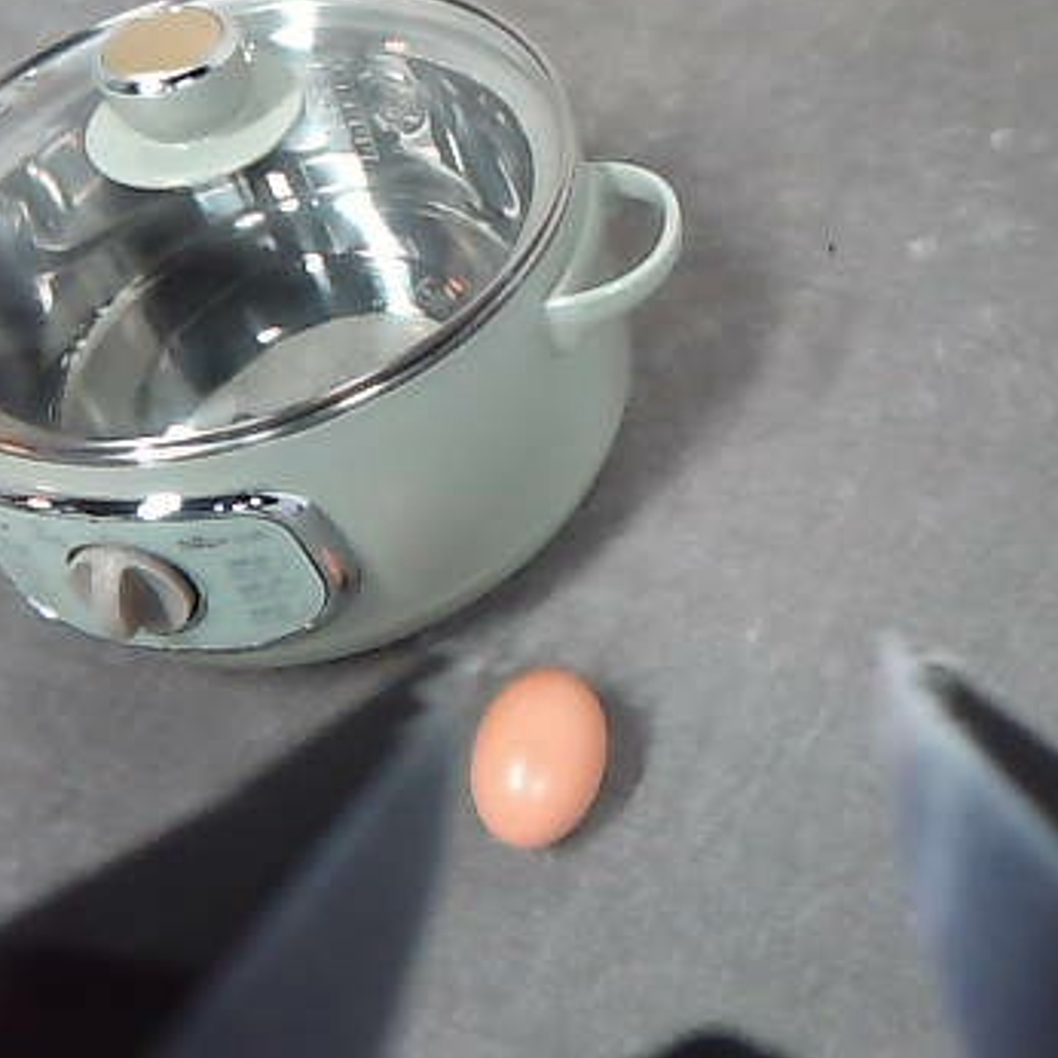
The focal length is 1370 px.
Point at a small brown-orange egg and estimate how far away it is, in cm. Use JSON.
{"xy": [542, 756], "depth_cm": 42.8}
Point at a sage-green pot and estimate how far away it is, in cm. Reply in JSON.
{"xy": [444, 472], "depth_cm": 43.2}
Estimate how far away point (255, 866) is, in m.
0.086
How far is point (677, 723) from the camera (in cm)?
47.0
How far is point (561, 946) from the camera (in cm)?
42.5
